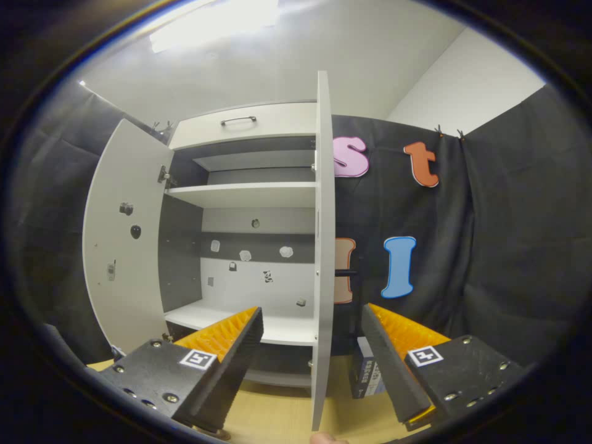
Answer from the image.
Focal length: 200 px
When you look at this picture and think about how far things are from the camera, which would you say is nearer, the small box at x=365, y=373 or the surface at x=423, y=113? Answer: The small box at x=365, y=373, I think.
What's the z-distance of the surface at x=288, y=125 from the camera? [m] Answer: The depth is 0.491 m.
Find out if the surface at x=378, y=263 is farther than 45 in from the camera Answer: no
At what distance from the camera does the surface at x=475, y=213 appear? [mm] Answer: The surface at x=475, y=213 sits about 628 mm away.
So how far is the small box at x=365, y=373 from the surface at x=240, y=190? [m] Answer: 0.714 m
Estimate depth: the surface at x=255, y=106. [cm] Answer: It's 52.2 cm away.
